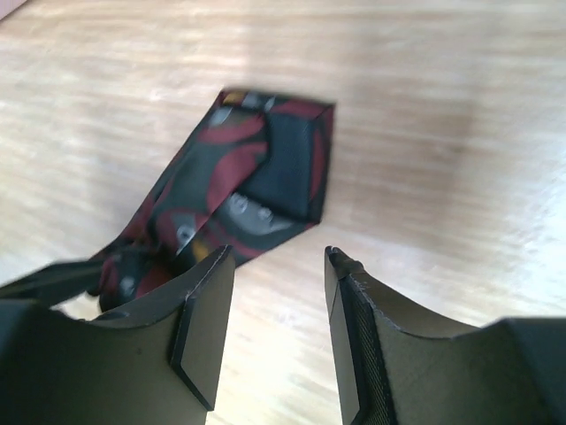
Input: I want to know how far point (87, 242) is from the camera. In mm, please. Tell me briefly.
Output: Approximately 306 millimeters.
Input: Could you estimate how far point (386, 77) is from the camera in mm? Answer in a sentence.
Output: It's about 135 millimeters away.
Input: Point (343, 404) and point (302, 291): which of them is farther from the lens? Tell me briefly.
Output: Point (302, 291).
Input: Find the distance between point (529, 103) and the camera. In mm, please. Tell me briefly.
Output: Looks like 115 millimeters.
Input: distance camera point (393, 227)
In mm, please. Tell me briefly.
Output: 156 millimeters or so.
Input: Estimate the real-world distance between point (363, 260) and point (393, 227). In mm, please. Tell me briefly.
Output: ~24 millimeters
